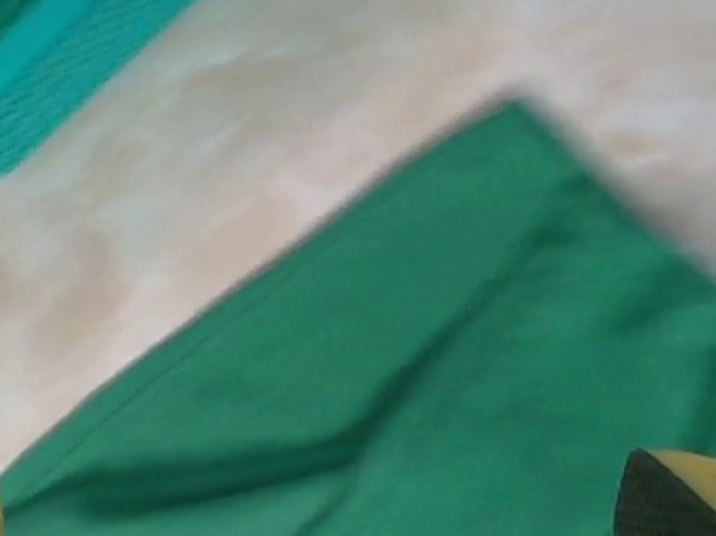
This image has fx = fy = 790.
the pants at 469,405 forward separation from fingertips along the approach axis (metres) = 0.158
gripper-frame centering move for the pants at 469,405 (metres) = right: 0.059, then down: 0.124
